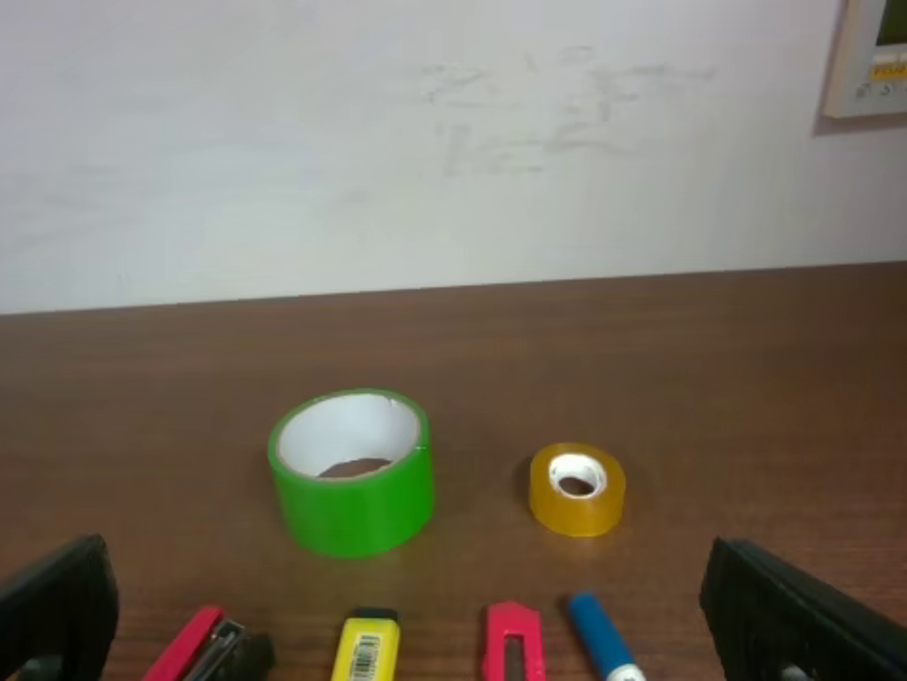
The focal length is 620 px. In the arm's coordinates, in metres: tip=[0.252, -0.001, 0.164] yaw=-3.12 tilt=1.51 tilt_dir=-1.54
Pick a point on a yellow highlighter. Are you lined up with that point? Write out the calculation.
Yellow highlighter: at (367, 653)
Going straight down, the gripper lands: below the picture
Offset right in the picture ≈ -0.035 m
Offset up in the picture ≈ 0.100 m
Picture right, in the arm's axes = (cos(yaw), sin(yaw)) = (cos(-3.12), sin(-3.12)) = (-1.000, -0.022)
Picture up, in the arm's axes = (-sin(yaw), cos(yaw)) = (0.022, -1.000)
Move = offset right × picture right + offset up × picture up = -0.035 × (-1.000, -0.022) + 0.100 × (0.022, -1.000) = (0.037, -0.099) m
Target = tip + move = (0.252, -0.001) + (0.037, -0.099) = (0.289, -0.100) m
Length of the move = √(0.037² + (-0.099)²) = 0.106 m
Lined up (within 0.02 m)? 0.106 ≥ 0.02, so no
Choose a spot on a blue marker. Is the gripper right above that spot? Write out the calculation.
Blue marker: at (603, 643)
Going straight down, the gripper lands: below the picture
Offset right in the picture ≈ 0.065 m
Offset up in the picture ≈ 0.101 m
Picture right, in the arm's axes = (cos(yaw), sin(yaw)) = (cos(-3.12), sin(-3.12)) = (-1.000, -0.022)
Picture up, in the arm's axes = (-sin(yaw), cos(yaw)) = (0.022, -1.000)
Move = offset right × picture right + offset up × picture up = 0.065 × (-1.000, -0.022) + 0.101 × (0.022, -1.000) = (-0.063, -0.102) m
Target = tip + move = (0.252, -0.001) + (-0.063, -0.102) = (0.189, -0.103) m
Length of the move = √((-0.063)² + (-0.102)²) = 0.120 m
Lined up (within 0.02 m)? 0.120 ≥ 0.02, so no
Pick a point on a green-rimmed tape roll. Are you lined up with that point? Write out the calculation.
Green-rimmed tape roll: at (354, 514)
Going straight down, the gripper lands: below the picture
Offset right in the picture ≈ -0.044 m
Offset up in the picture ≈ 0.167 m
Picture right, in the arm's axes = (cos(yaw), sin(yaw)) = (cos(-3.12), sin(-3.12)) = (-1.000, -0.022)
Picture up, in the arm's axes = (-sin(yaw), cos(yaw)) = (0.022, -1.000)
Move = offset right × picture right + offset up × picture up = -0.044 × (-1.000, -0.022) + 0.167 × (0.022, -1.000) = (0.048, -0.166) m
Target = tip + move = (0.252, -0.001) + (0.048, -0.166) = (0.300, -0.167) m
Length of the move = √(0.048² + (-0.166)²) = 0.173 m
Lined up (within 0.02 m)? 0.173 ≥ 0.02, so no
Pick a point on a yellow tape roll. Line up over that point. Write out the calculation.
Yellow tape roll: at (575, 476)
Going straight down, the gripper lands: below the picture
Offset right in the picture ≈ 0.077 m
Offset up in the picture ≈ 0.212 m
Picture right, in the arm's axes = (cos(yaw), sin(yaw)) = (cos(-3.12), sin(-3.12)) = (-1.000, -0.022)
Picture up, in the arm's axes = (-sin(yaw), cos(yaw)) = (0.022, -1.000)
Move = offset right × picture right + offset up × picture up = 0.077 × (-1.000, -0.022) + 0.212 × (0.022, -1.000) = (-0.072, -0.214) m
Target = tip + move = (0.252, -0.001) + (-0.072, -0.214) = (0.180, -0.215) m
Length of the move = √((-0.072)² + (-0.214)²) = 0.226 m
Lined up before the move (within 0.02 m)? 0.226 ≥ 0.02, so no
